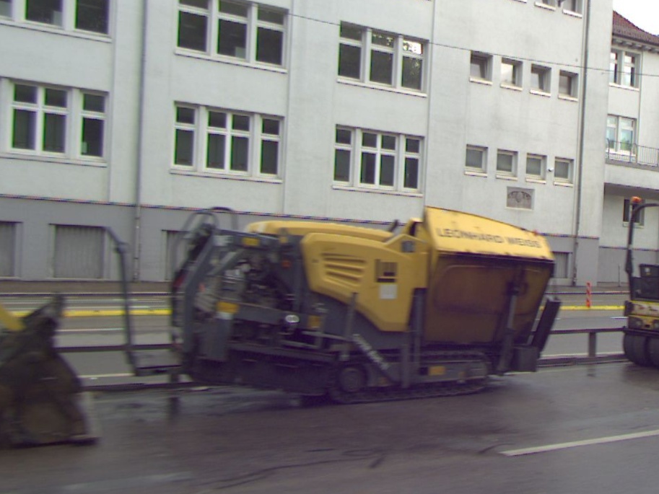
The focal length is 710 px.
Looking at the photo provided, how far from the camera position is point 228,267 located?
815 centimetres

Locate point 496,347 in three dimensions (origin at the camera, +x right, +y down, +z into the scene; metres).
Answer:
(1.93, 1.13, 8.09)

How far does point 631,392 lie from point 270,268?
413 cm

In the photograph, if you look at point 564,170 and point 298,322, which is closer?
point 298,322

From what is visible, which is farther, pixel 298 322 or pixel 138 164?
pixel 138 164

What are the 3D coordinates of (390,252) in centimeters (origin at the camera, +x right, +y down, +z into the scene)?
(65, 5, 748)

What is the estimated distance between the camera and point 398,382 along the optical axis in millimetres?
7686

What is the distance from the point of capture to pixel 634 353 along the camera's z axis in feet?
32.7

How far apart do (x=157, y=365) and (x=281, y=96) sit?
67.8 feet

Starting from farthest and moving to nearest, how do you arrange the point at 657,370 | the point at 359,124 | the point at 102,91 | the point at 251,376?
1. the point at 359,124
2. the point at 102,91
3. the point at 657,370
4. the point at 251,376

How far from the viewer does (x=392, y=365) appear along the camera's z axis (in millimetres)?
7546

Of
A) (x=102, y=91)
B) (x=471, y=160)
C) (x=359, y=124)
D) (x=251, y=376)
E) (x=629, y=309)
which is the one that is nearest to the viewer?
(x=251, y=376)

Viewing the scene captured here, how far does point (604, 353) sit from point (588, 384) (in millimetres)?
2499

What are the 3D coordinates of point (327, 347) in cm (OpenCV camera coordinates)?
(-1, 103, 768)

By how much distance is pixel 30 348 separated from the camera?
5938 mm

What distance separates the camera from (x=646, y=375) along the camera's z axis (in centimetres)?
864

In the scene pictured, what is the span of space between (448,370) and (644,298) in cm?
378

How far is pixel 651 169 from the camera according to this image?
109 ft

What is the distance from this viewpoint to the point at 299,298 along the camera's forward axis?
24.0 feet

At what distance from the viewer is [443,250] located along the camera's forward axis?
7579 millimetres

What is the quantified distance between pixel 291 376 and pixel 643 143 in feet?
126

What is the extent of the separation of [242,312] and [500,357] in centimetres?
307

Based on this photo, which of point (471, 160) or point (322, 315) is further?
point (471, 160)
